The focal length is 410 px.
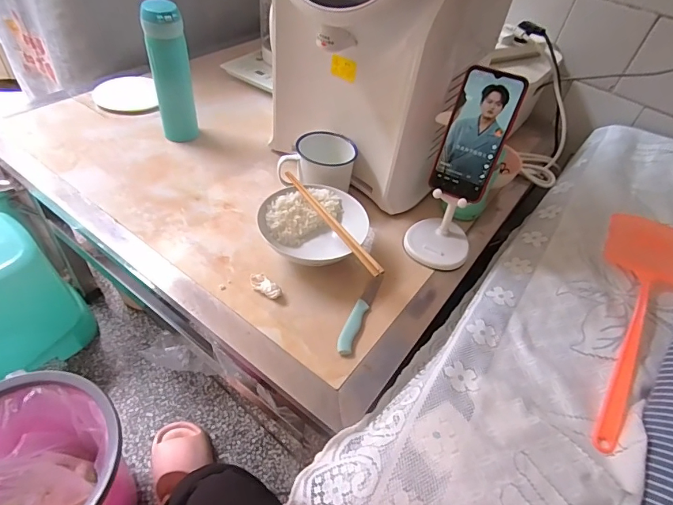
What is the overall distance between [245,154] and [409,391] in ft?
1.71

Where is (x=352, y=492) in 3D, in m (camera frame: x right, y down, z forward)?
(0.015, 0.220, 0.380)

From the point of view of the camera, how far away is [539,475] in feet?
1.31

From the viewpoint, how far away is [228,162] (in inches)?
29.40

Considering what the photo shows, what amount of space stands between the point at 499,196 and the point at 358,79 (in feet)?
1.20

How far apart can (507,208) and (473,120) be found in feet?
0.93

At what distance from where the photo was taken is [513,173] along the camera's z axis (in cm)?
75.0

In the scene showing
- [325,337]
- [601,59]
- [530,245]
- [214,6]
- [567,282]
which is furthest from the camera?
[214,6]

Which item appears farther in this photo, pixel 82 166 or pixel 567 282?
pixel 82 166

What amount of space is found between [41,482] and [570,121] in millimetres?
1213

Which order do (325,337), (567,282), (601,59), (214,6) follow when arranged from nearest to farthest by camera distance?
(325,337) < (567,282) < (601,59) < (214,6)

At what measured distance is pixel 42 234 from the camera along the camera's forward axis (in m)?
1.04

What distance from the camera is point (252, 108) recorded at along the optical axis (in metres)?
0.88

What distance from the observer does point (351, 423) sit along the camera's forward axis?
452 mm

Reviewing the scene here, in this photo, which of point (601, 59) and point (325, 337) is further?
point (601, 59)

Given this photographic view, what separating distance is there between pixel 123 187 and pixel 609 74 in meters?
0.95

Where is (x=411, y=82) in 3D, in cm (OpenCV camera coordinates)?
(9.8, -22.2, 53.9)

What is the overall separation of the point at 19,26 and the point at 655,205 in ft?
4.93

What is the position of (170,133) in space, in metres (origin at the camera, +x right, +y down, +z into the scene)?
(-0.309, -0.222, 0.770)

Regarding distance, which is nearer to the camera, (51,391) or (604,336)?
(604,336)

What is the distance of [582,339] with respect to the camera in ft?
1.79

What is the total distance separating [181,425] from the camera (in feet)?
2.97

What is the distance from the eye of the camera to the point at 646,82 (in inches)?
31.71
